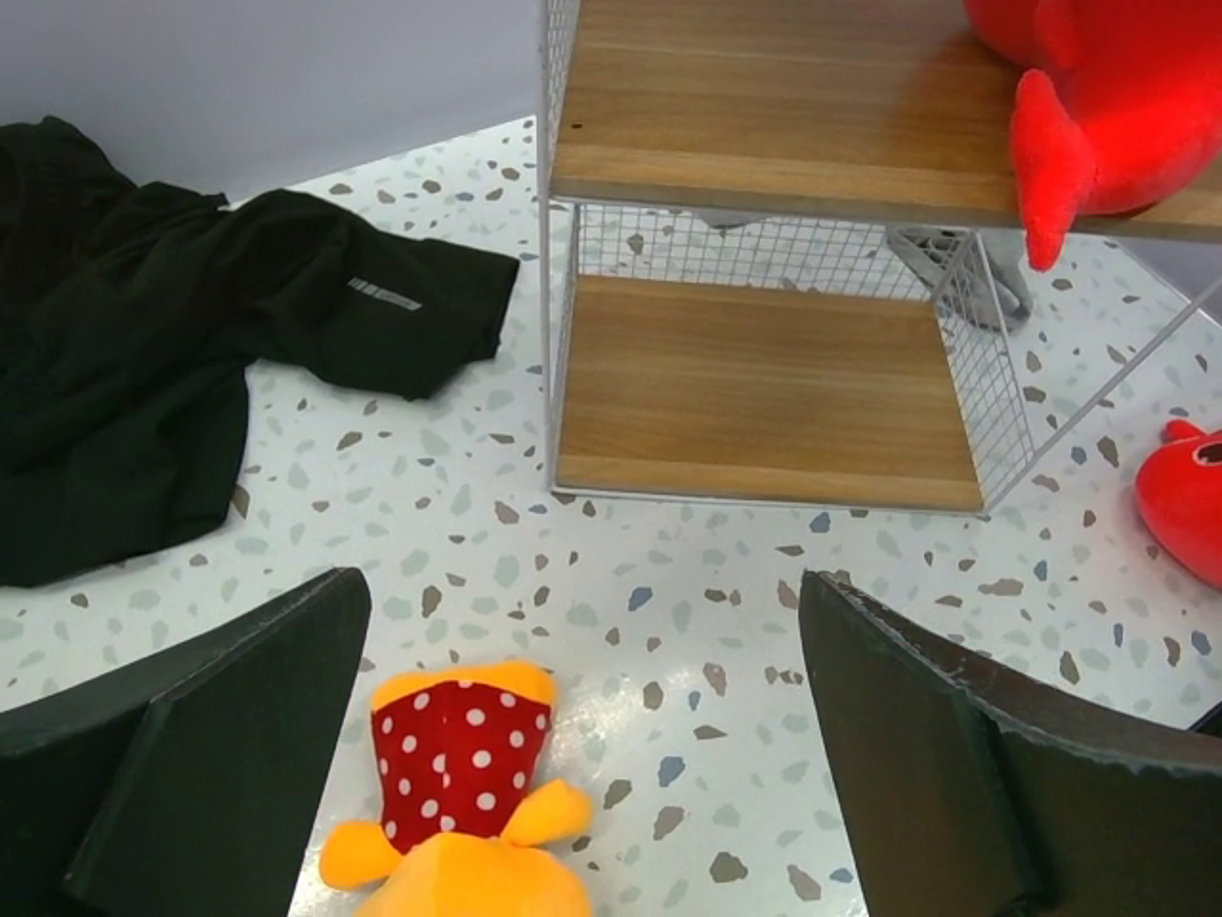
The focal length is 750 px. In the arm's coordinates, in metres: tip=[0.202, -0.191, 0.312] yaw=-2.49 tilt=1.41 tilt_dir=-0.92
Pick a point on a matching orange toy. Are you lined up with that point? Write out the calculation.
Matching orange toy: at (461, 831)
Where the gripper would land if it went straight down: (576, 800)
Error right in the image ≈ -0.052 m
Error up in the image ≈ -0.018 m
Image right, in the arm's axes = (cos(yaw), sin(yaw)) = (cos(-2.49), sin(-2.49)) = (-0.795, -0.606)
Image up, in the arm's axes = (-sin(yaw), cos(yaw)) = (0.606, -0.795)
Move = error right × image right + error up × image up = -0.052 × (-0.795, -0.606) + (-0.018) × (0.606, -0.795) = (0.030, 0.046) m
Goal = tip + move = (0.202, -0.191) + (0.030, 0.046) = (0.232, -0.145) m
Distance to move = √(0.030² + 0.046²) = 0.055 m
Lined up (within 0.02 m)? 0.055 ≥ 0.02, so no
